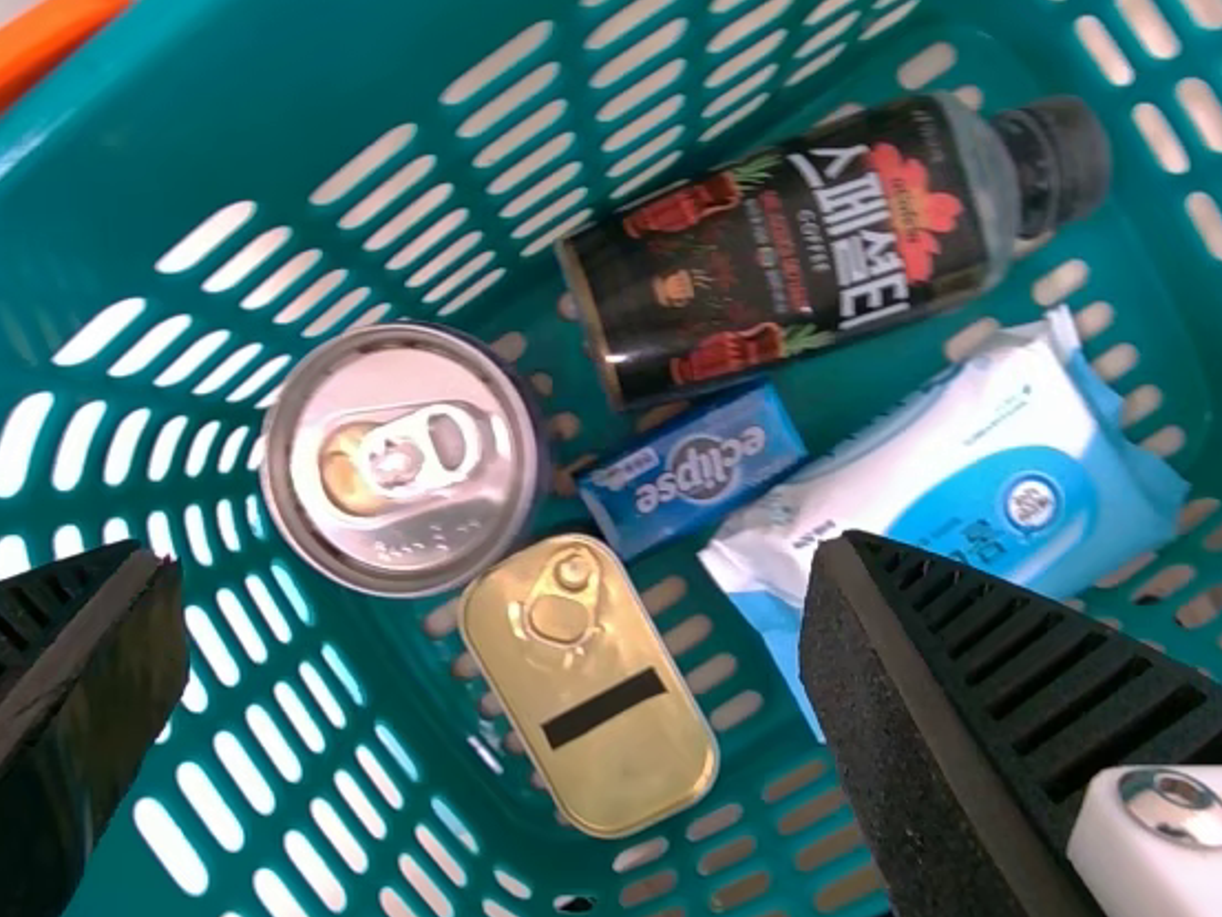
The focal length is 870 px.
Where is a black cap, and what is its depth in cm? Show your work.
Pixel: (1055, 164)
Opposite edges: (1043, 101), (1071, 219)
Apparent span = sqrt((1071 - 1043)^2 + (219 - 101)^2) = 121 px
Real span: about 3.6 cm
Depth = focal length * real span / apparent span = 870 * 3.6 / 121 = 25.9 cm
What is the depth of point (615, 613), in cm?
27.7
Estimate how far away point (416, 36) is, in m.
0.148
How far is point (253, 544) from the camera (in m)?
0.289
